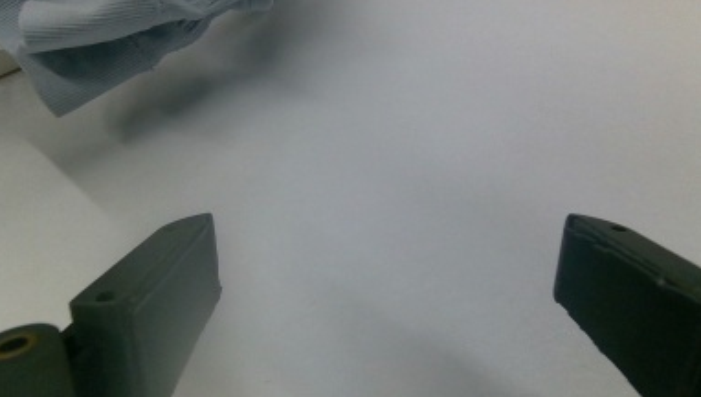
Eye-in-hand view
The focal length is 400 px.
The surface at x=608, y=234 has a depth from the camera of 80 mm.
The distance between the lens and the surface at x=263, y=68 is 276 mm.
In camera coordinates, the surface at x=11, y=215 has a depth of 204 mm.
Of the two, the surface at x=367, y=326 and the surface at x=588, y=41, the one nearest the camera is the surface at x=367, y=326.
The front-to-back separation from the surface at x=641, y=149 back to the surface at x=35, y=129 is 64 mm.
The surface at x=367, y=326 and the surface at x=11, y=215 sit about 194 mm from each other.
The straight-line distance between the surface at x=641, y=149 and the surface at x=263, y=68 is 227 mm.
